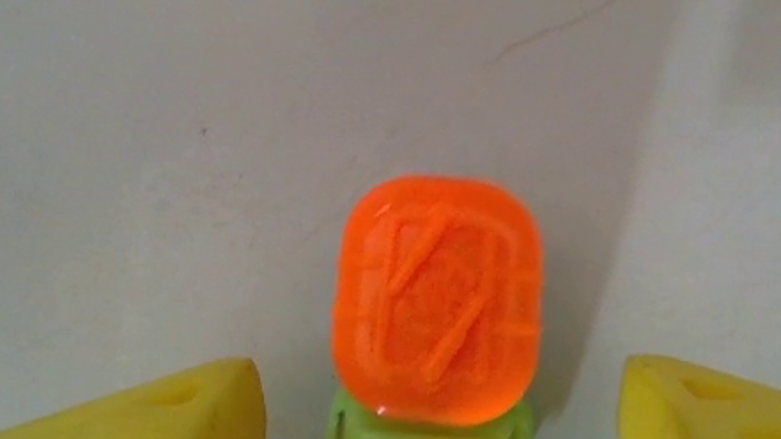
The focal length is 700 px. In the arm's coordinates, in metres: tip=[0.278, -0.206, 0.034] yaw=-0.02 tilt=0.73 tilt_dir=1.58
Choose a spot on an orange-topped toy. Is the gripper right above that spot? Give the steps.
Orange-topped toy: pixel (436, 312)
Where the gripper would land: (439, 392)
Gap right in the image ≈ 0.001 m
Gap up in the image ≈ 0.010 m
Image right, in the arm's axes = (cos(yaw), sin(yaw)) = (cos(-0.02), sin(-0.02)) = (1.000, -0.020)
Image up, in the arm's axes = (-sin(yaw), cos(yaw)) = (0.020, 1.000)
Move = gap right × image right + gap up × image up = 0.001 × (1.000, -0.020) + 0.010 × (0.020, 1.000) = (0.001, 0.010) m
New position = tip + move = (0.278, -0.206) + (0.001, 0.010) = (0.279, -0.196) m
Distance to move = √(0.001² + 0.010²) = 0.010 m
Lined up (within 0.02 m)? 0.010 < 0.02, so yes
